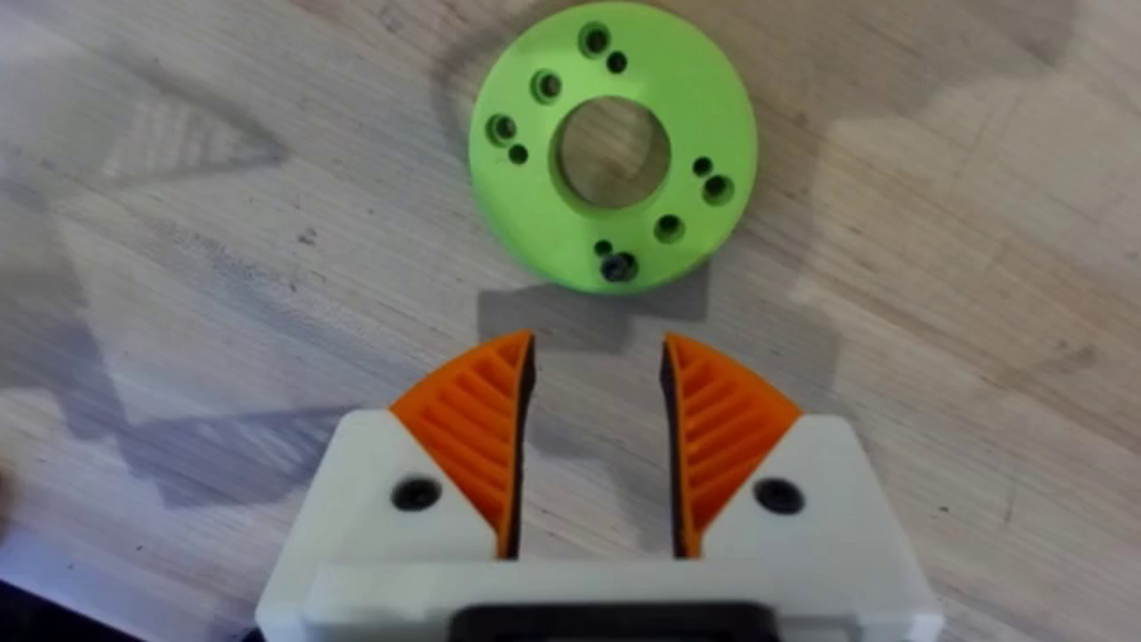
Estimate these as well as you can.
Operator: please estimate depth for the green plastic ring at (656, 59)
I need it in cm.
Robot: 18.8 centimeters
